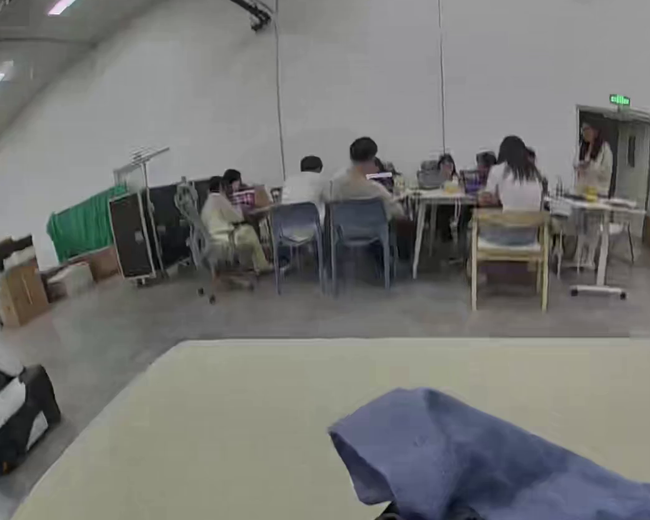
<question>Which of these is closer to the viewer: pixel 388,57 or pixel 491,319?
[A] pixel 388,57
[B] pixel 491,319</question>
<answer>B</answer>
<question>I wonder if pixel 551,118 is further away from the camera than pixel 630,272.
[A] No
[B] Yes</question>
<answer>B</answer>
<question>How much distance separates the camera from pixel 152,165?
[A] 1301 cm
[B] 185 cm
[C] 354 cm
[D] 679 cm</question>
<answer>D</answer>
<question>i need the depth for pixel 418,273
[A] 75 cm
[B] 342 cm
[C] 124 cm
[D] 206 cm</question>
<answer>B</answer>
